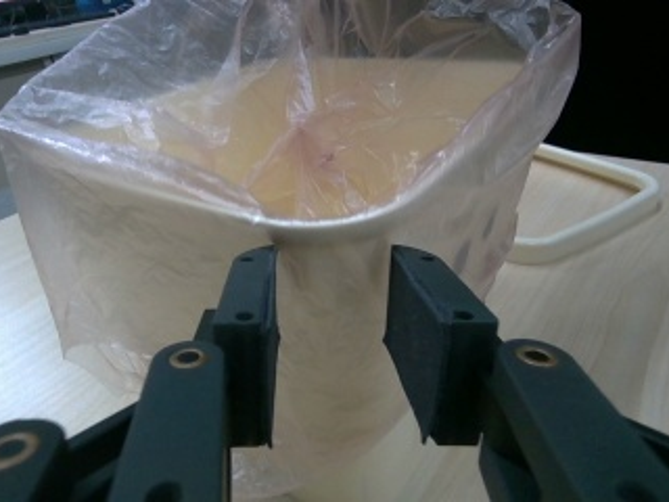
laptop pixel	Laptop not visible
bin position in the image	(314, 314)
